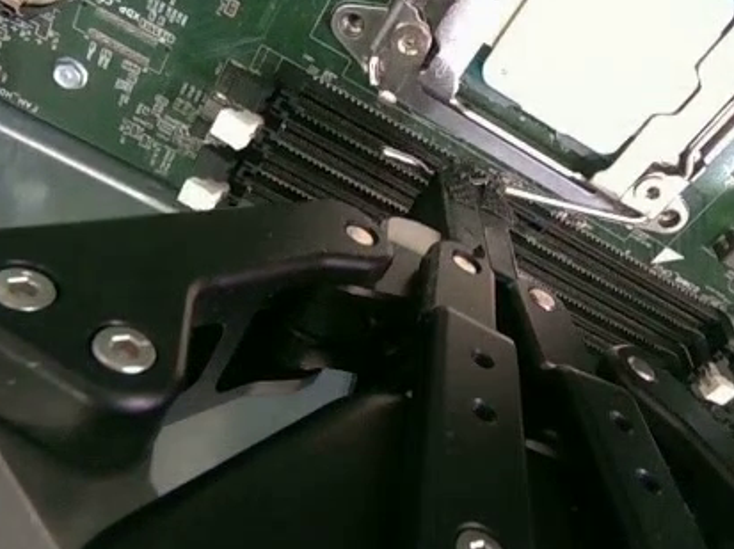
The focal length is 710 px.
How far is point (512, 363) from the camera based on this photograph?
0.310 ft

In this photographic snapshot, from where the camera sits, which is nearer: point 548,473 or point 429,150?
point 548,473

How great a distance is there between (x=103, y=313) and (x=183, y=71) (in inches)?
4.28

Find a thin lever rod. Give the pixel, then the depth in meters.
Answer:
[566, 201], 0.178 meters

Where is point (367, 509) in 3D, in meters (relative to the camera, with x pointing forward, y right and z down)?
(0.071, 0.000, 0.023)

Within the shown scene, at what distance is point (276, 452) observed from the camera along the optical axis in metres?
0.074

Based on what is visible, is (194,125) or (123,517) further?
(194,125)

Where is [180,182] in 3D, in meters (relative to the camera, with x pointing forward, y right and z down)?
(0.187, -0.048, -0.024)

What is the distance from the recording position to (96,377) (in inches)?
2.65

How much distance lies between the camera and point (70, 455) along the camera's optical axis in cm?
7.0

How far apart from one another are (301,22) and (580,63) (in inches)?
2.46

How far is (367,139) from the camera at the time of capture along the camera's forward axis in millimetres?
172

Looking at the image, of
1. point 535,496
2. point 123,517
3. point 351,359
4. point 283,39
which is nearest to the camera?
point 123,517

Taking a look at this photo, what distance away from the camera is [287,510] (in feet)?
0.222

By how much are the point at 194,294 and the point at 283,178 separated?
9.9 cm

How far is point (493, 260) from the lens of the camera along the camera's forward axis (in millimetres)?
127

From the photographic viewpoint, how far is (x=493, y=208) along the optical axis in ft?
0.479

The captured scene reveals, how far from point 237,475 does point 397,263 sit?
5.6 centimetres
